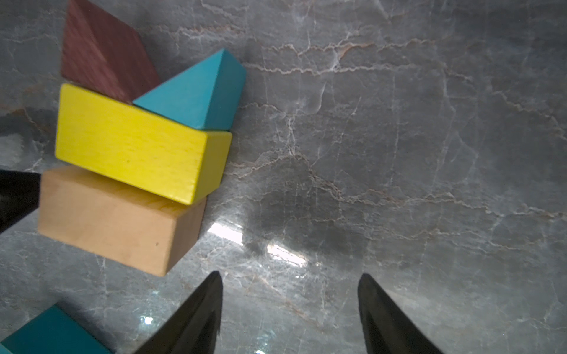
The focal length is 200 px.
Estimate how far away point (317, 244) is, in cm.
11.3
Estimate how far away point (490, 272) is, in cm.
11.0
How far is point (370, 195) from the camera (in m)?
0.11
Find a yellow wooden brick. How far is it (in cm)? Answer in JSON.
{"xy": [115, 139], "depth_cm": 7.9}
